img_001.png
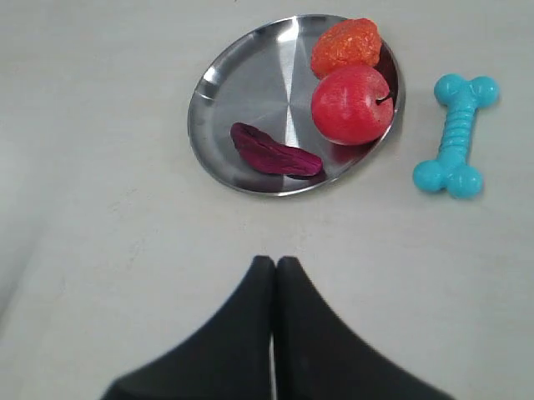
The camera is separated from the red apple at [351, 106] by 0.388 m.
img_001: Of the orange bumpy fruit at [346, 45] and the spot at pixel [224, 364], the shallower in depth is the spot at pixel [224, 364].
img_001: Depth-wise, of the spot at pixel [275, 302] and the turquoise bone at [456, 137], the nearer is the spot at pixel [275, 302].
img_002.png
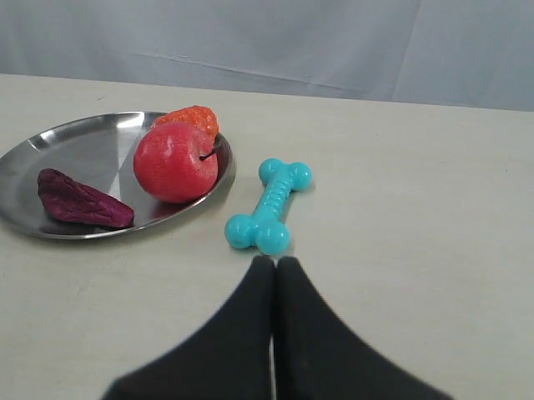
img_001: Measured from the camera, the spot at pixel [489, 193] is 0.386 m away.
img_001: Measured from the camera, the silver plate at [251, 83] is 0.534 m away.
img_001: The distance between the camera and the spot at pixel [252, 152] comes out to 0.457 m.
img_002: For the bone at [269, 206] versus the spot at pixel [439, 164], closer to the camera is the bone at [269, 206].
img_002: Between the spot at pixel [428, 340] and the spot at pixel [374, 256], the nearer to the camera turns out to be the spot at pixel [428, 340].
